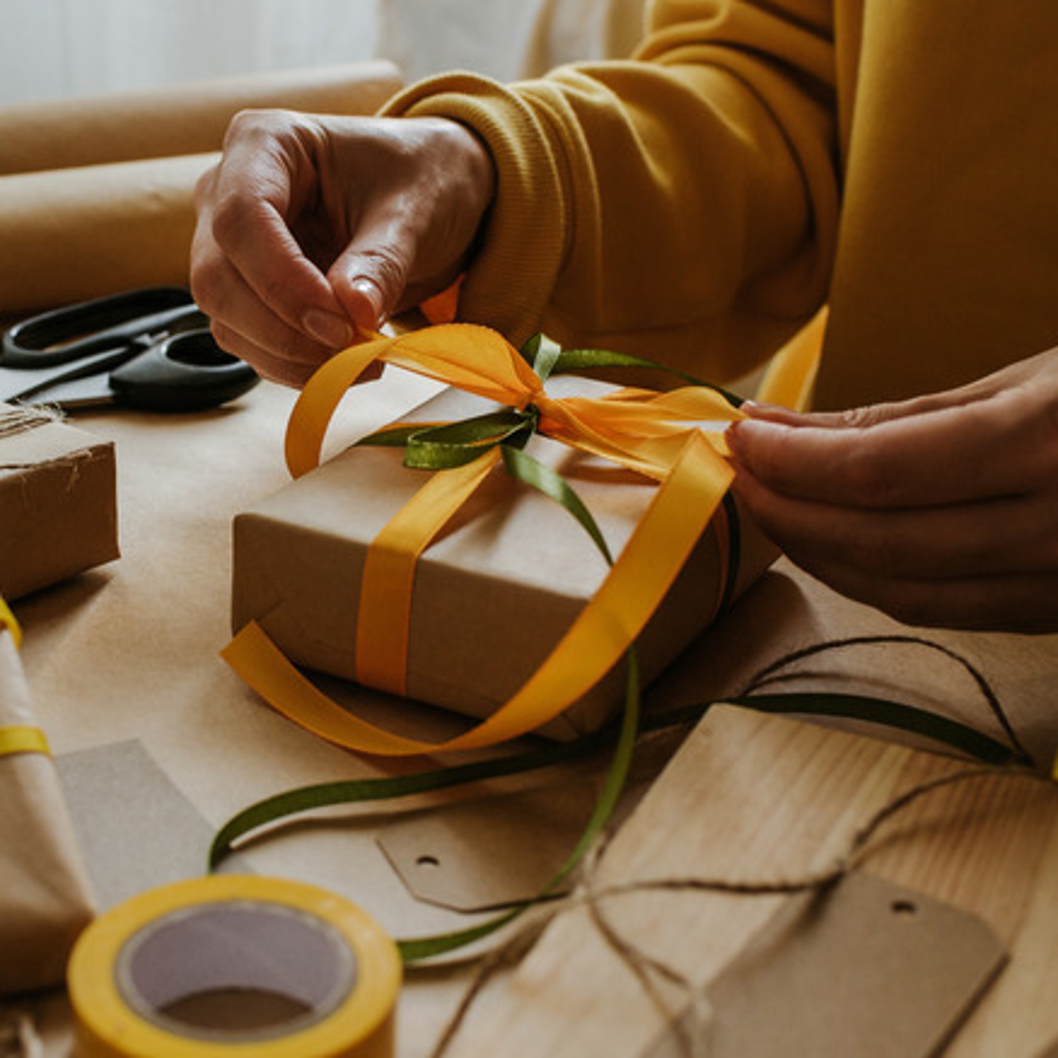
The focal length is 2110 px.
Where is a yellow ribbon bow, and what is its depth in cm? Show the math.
Pixel: (433, 506)
Edges: (254, 689), (815, 327)
Size in pixels = √((815 - 254)² + (689 - 327)²) = 668 px
Physical size ≈ 21.4 cm
Depth = focal length × physical size / size in pixels = 2110 × 21.4 / 668 = 67.6 cm
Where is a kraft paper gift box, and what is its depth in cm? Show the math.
Pixel: (469, 573)
Edges: (237, 564), (754, 578)
Size in pixels = √((754 - 237)² + (578 - 564)²) = 517 px
Physical size ≈ 16.5 cm
Depth = focal length × physical size / size in pixels = 2110 × 16.5 / 517 = 67.3 cm
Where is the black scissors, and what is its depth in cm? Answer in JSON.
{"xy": [117, 356], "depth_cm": 93.0}
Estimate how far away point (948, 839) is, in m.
0.587
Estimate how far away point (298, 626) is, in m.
0.686
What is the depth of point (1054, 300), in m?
0.915
